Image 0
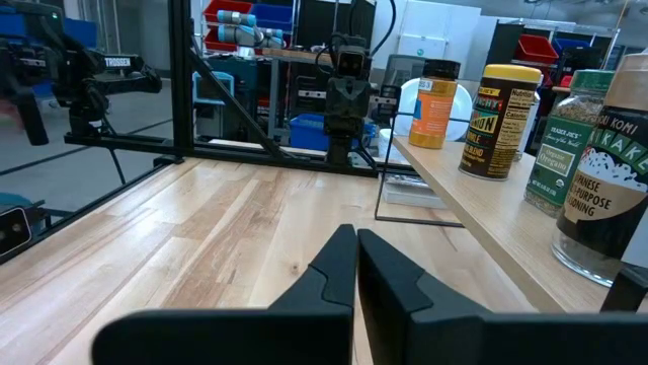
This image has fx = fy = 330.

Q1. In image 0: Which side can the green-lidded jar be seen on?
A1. right

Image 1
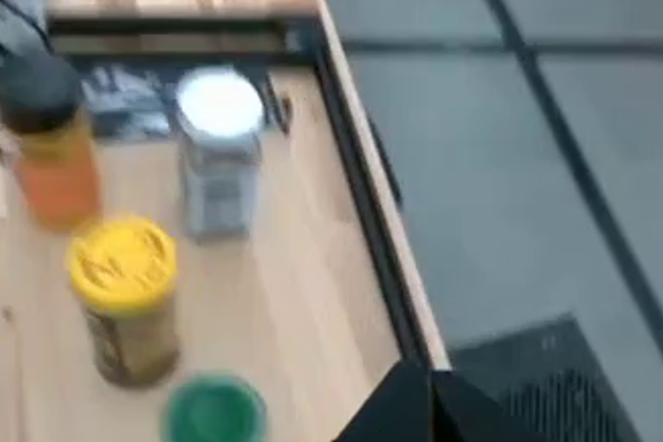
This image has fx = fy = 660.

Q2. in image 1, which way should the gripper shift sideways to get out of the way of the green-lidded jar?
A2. right

